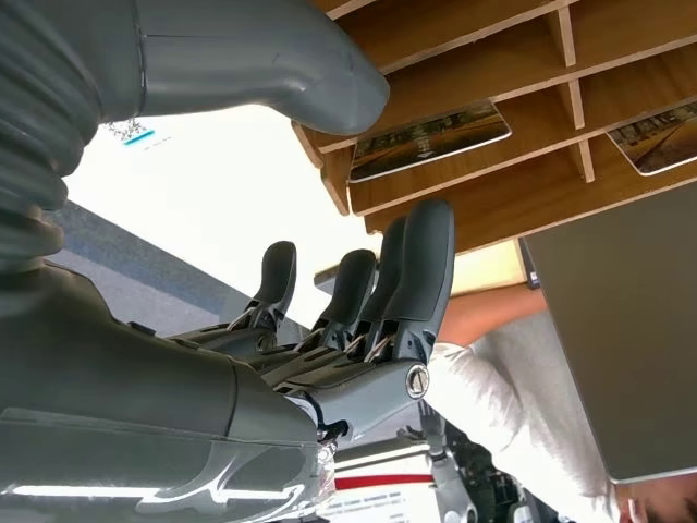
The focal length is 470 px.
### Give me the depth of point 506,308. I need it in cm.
60.0 centimeters

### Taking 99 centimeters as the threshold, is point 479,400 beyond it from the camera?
no

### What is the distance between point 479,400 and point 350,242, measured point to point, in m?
0.273 meters

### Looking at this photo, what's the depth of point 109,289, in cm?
202.7 centimeters

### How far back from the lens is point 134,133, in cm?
29.2 centimeters

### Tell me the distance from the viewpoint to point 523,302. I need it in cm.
60.0 centimeters

